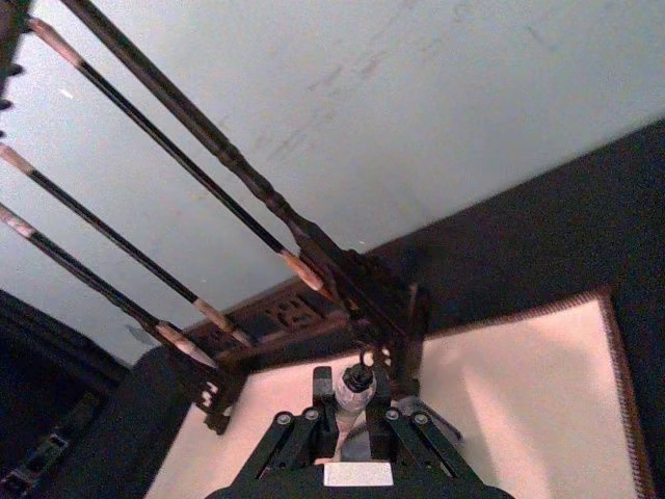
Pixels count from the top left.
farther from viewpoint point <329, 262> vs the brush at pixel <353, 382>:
Point <329, 262>.
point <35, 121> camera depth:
505 millimeters.
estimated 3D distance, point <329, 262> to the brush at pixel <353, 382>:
135 millimeters.
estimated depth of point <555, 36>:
294 millimeters.
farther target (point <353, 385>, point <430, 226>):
Point <430, 226>.
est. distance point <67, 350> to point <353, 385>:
1048 millimeters.
